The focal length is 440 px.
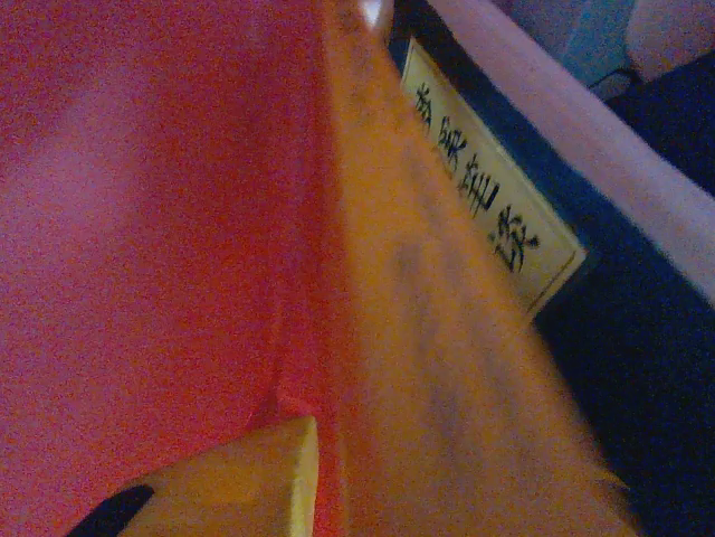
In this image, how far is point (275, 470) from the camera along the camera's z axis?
0.223 ft

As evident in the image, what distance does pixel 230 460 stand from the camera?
0.072 metres

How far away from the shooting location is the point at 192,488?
64 mm

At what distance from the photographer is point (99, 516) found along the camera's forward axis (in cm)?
5.7

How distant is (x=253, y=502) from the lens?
0.196ft

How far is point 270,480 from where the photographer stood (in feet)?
0.215
